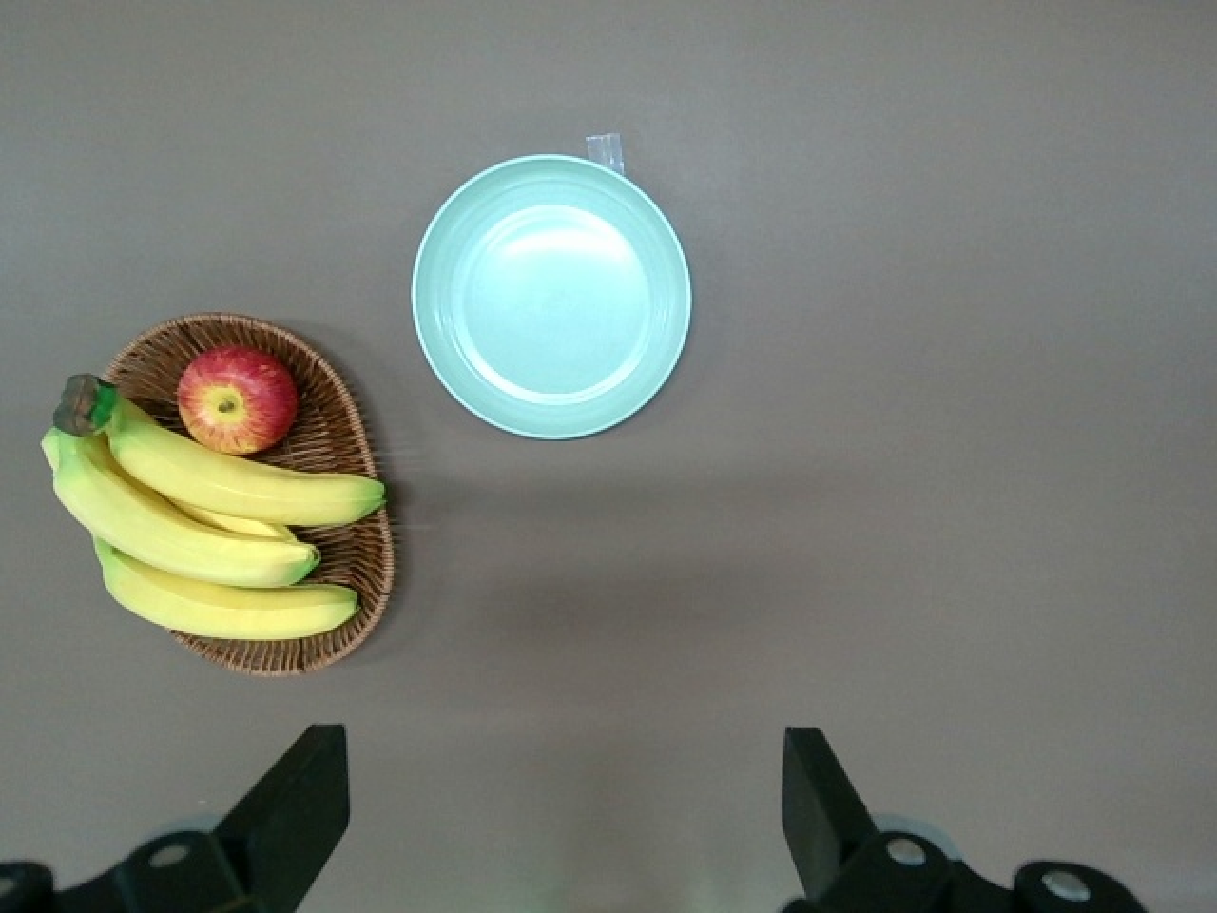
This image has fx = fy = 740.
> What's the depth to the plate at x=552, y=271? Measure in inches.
21.0 inches.
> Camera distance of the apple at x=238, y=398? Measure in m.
0.495 metres.
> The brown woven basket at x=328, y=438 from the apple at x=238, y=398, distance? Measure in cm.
7.4 centimetres.
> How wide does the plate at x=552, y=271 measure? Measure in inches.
7.7 inches.
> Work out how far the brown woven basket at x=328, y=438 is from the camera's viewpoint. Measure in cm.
55.3 centimetres.
